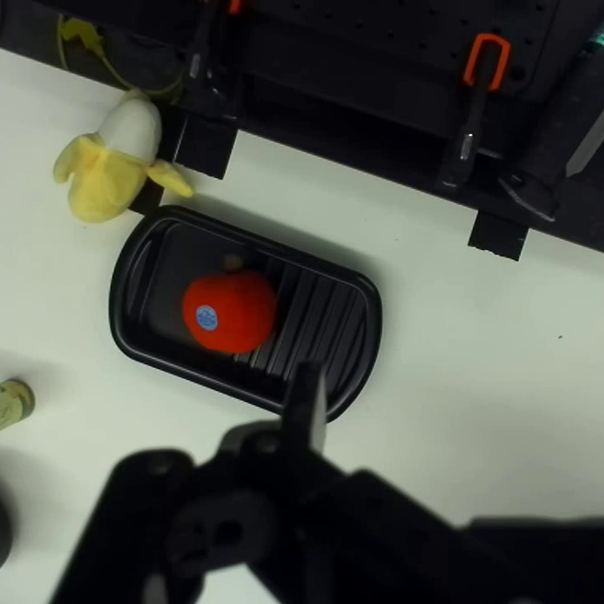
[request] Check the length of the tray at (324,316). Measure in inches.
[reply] about 10.2in
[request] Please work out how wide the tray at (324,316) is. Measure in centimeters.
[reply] about 15.2cm
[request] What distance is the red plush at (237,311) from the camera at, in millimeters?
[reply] about 523mm
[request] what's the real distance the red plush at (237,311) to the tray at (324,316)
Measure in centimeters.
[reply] about 9.2cm
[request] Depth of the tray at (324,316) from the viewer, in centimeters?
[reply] about 58.3cm
